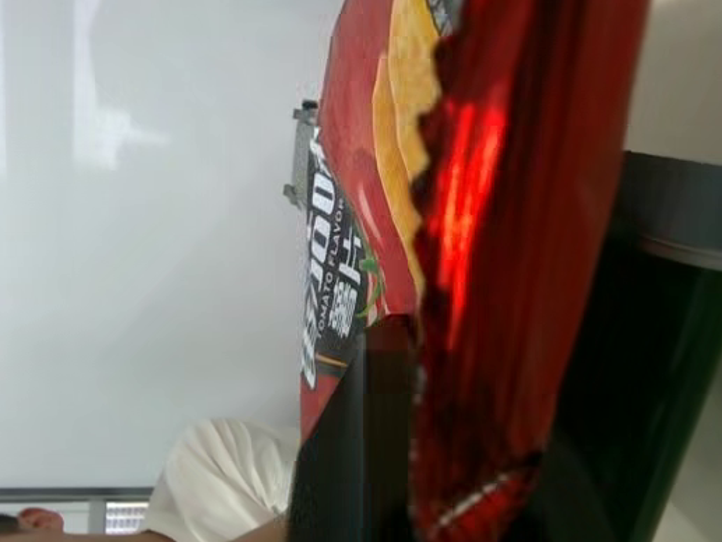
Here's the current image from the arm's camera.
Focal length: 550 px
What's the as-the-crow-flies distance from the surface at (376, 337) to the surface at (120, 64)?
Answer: 87.4 cm
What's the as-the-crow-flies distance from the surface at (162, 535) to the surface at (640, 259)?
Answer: 83.1 cm
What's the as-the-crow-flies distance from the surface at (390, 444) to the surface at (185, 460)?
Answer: 81.3 cm
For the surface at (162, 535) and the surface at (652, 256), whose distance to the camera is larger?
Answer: the surface at (162, 535)
